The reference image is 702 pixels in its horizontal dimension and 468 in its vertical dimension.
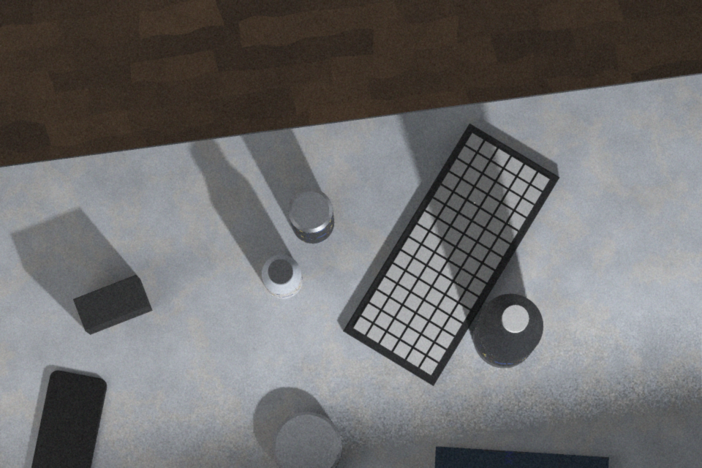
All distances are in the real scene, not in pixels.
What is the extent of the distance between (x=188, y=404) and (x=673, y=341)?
601 mm

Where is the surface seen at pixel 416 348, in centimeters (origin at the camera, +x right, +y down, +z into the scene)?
(8.0, 14.0, 348.8)

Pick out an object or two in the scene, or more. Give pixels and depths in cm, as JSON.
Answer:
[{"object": "bottle", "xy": [507, 330], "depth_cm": 322.7}, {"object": "can", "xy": [311, 216], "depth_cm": 338.6}]

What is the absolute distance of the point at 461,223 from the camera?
3501 millimetres

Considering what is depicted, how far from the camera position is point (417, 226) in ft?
11.486

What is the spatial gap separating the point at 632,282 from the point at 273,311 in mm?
444

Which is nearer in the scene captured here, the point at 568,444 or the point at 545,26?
the point at 568,444

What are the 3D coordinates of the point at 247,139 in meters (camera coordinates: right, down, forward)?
(-0.128, -0.117, 3.532)

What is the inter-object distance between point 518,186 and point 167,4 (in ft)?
3.686

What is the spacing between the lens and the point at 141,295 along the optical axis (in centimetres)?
344.8

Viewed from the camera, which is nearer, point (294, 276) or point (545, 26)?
point (294, 276)

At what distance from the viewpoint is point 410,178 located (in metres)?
3.525

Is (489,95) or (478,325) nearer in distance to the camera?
(478,325)

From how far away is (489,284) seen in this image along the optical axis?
3.495 meters

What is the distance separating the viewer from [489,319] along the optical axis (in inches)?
129.58

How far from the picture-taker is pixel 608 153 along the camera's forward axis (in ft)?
11.567

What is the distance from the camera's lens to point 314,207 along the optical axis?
3387 millimetres

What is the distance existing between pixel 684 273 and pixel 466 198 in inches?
11.19
